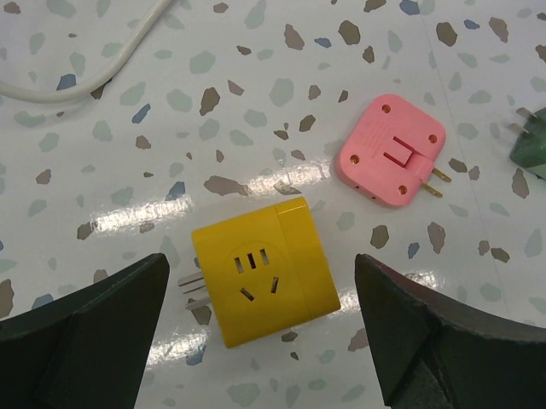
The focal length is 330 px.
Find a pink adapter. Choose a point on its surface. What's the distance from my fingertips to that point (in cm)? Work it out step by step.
Where the fingertips would meet: pixel (260, 262), depth ≈ 14.8 cm
Pink adapter: pixel (392, 149), depth ≈ 21.0 cm
Forward = object depth - fingertip depth = 21.0 - 14.8 = 6.2 cm
Right of the fingertips ≈ 8.0 cm
Down from the fingertips ≈ -6.1 cm
Distance = √(forward² + right² + down²) = √(6.2² + 8.0² + (-6.1)²) = 11.8 cm
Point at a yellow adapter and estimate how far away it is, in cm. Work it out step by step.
Pixel: (265, 274)
Opposite edges: (246, 214), (284, 329)
Size in the image = √((284 - 246)² + (329 - 214)²) = 121 px
Actual size ≈ 5.7 cm
Distance from the camera = focal length · actual size / size in the image = 330 · 5.7 / 121 = 15.5 cm
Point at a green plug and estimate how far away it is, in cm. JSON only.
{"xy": [533, 145], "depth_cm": 21.2}
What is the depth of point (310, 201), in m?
0.22
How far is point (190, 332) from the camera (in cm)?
20.9
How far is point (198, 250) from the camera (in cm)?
15.6
